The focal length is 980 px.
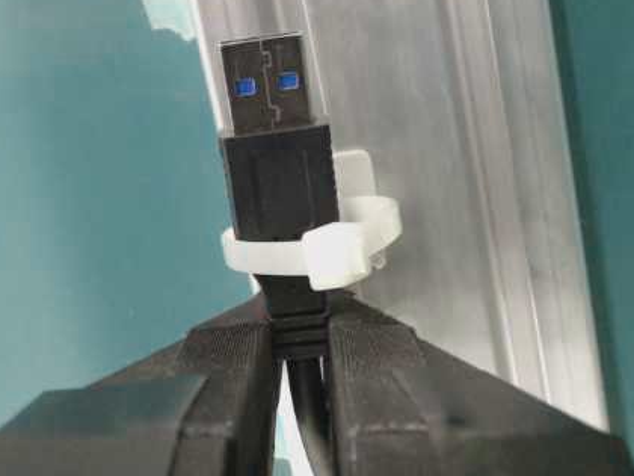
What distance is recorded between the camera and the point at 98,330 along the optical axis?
0.20 meters

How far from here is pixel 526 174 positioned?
0.18 meters

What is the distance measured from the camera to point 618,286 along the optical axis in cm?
20.0

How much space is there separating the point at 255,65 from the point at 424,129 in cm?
4.1

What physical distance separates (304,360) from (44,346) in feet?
0.24

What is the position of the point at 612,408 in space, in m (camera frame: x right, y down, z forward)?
(0.062, 0.036, 0.205)

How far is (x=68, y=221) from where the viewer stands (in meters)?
0.20

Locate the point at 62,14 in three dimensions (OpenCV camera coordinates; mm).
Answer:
(-49, -43, 190)

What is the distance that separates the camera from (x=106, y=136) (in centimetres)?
19.5

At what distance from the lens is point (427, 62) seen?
0.568 feet

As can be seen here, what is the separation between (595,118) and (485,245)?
3.8 centimetres

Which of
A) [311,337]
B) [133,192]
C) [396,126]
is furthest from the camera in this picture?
[133,192]

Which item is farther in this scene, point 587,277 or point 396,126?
point 587,277

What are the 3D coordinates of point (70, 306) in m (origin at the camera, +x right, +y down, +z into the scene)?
(-0.051, 0.014, 0.201)

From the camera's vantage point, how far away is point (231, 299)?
0.656ft

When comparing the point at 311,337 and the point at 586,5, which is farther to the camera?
the point at 586,5

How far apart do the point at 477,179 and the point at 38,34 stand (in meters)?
0.09

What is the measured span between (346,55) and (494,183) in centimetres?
3.5

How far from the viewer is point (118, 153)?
19.5 cm

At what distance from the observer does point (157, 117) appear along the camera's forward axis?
19.4 cm

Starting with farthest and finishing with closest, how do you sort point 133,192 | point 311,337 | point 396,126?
point 133,192 → point 396,126 → point 311,337

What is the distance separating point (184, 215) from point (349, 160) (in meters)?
0.04
